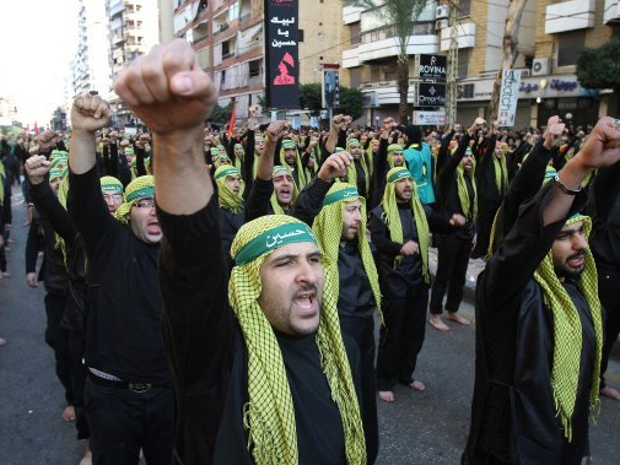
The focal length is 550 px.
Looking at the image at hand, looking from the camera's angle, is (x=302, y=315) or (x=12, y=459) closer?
(x=302, y=315)

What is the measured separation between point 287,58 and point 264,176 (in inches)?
235

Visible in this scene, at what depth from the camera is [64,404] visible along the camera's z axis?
4.63 m

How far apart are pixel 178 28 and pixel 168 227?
70424mm

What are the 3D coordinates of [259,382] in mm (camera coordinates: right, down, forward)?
(-149, 443, 1617)

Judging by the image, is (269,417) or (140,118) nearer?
(140,118)

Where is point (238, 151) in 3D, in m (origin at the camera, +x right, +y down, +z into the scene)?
(-1.30, -1.47, 9.92)

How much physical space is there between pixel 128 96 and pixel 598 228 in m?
4.66

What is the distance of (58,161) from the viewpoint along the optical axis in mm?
7221

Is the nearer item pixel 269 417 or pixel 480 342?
pixel 269 417

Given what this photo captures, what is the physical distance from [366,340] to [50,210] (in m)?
2.10

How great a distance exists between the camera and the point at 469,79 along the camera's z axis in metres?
29.8

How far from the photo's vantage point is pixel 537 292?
251cm

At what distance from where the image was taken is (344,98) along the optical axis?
113 ft

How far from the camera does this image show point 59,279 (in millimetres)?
4252

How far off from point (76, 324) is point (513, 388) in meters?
2.70

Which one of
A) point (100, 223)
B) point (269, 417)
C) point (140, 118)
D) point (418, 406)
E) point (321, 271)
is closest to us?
point (140, 118)

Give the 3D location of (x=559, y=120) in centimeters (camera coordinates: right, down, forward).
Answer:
(158, -71, 353)

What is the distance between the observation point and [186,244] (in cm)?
115

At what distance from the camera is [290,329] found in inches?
70.9

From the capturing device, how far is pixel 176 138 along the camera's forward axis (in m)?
1.05

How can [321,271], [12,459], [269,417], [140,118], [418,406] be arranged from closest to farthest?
1. [140,118]
2. [269,417]
3. [321,271]
4. [12,459]
5. [418,406]

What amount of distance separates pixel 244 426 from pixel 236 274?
529 mm
